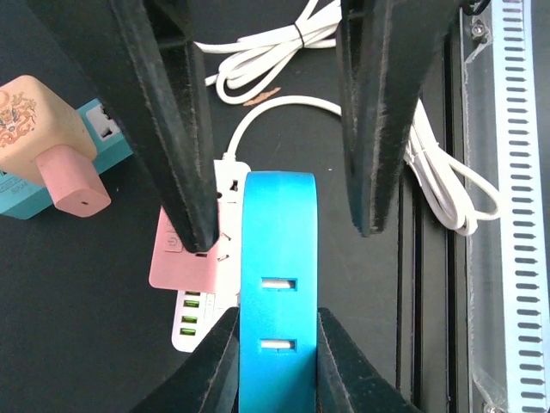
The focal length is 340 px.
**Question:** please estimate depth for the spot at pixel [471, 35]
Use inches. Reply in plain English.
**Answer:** It's roughly 13.2 inches from the lens.

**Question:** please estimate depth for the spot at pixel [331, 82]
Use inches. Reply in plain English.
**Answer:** It's roughly 13.2 inches from the lens.

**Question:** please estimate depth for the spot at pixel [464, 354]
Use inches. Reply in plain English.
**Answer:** It's roughly 11.2 inches from the lens.

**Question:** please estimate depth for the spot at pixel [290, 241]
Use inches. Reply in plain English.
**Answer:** It's roughly 2.9 inches from the lens.

